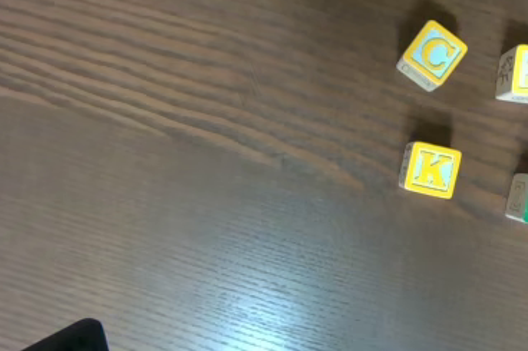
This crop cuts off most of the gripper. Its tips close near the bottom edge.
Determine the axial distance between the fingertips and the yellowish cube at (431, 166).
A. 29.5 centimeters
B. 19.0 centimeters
B

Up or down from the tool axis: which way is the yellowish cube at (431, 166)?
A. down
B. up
A

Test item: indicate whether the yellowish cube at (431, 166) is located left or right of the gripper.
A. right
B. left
A

